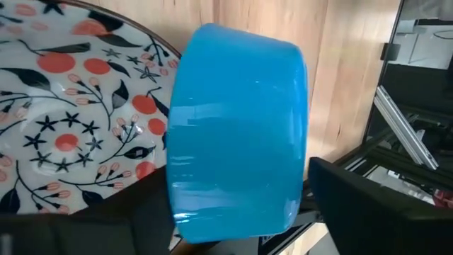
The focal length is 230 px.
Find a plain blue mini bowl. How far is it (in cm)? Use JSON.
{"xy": [236, 133], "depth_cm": 7.8}
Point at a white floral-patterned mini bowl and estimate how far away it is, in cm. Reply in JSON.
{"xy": [88, 66], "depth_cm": 9.8}
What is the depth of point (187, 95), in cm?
7.6
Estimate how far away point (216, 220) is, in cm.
8.6
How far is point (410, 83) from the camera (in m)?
1.936
